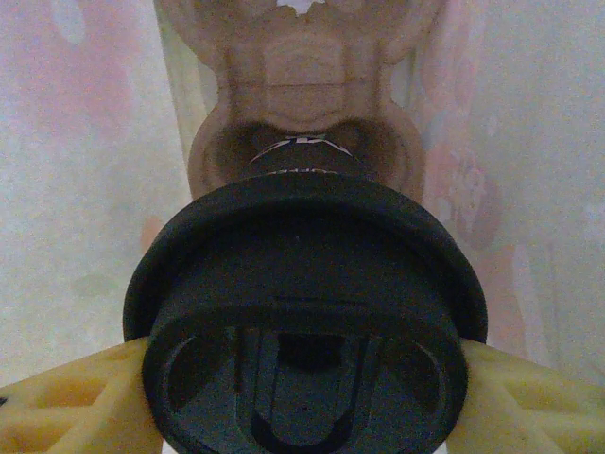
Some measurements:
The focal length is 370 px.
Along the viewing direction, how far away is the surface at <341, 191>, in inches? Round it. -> The camera is 3 in from the surface at <341, 191>.
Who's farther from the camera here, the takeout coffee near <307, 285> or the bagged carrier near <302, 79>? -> Farther: the bagged carrier
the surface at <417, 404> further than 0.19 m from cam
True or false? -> False.
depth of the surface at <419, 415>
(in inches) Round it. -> Its depth is about 3 in.
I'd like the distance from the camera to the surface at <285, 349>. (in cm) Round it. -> Close to 7 cm.
